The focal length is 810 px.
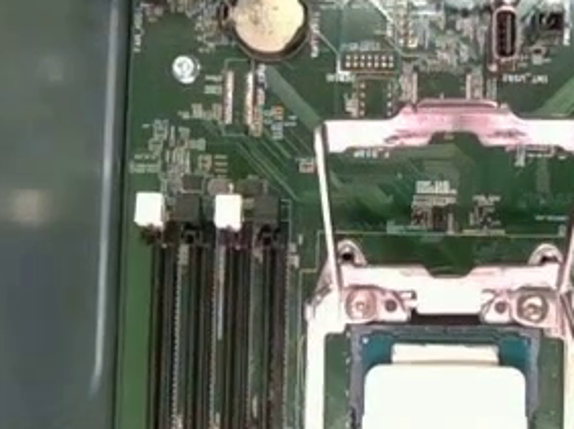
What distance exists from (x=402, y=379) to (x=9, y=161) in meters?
0.111

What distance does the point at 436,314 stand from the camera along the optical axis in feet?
0.715

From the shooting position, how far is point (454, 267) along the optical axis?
222 millimetres

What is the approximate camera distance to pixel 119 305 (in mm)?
235

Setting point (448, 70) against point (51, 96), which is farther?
point (448, 70)

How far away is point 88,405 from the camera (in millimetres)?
223

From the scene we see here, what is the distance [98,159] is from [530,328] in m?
0.125

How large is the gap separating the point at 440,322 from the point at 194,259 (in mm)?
70

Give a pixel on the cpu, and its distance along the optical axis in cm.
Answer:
(442, 411), 21.4 cm

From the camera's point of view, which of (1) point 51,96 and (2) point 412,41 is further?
(2) point 412,41

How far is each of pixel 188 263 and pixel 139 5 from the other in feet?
0.247

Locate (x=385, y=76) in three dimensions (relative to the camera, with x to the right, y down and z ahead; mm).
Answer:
(28, -39, 226)

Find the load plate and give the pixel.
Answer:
[452,143]

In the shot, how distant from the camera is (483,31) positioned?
0.727 ft

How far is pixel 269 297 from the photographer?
0.227 meters

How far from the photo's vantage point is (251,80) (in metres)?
0.231

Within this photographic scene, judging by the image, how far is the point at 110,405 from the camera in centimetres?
23.6

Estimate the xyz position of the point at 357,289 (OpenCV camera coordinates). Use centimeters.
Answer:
(1.9, 2.0, 22.1)
